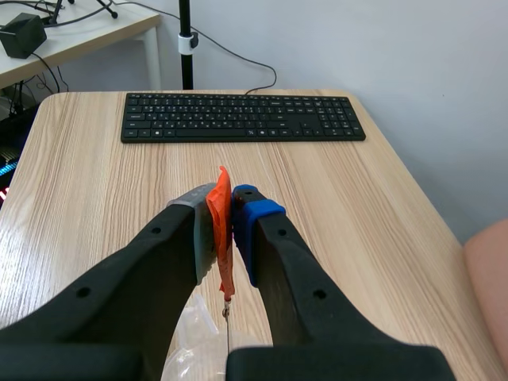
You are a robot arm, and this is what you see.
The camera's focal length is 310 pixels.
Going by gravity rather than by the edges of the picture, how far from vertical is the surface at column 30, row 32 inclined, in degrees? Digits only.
3
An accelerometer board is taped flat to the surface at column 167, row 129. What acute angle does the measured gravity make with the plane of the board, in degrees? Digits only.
86
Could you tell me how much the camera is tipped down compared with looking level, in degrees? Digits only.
50
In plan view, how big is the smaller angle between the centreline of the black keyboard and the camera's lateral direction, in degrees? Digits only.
8
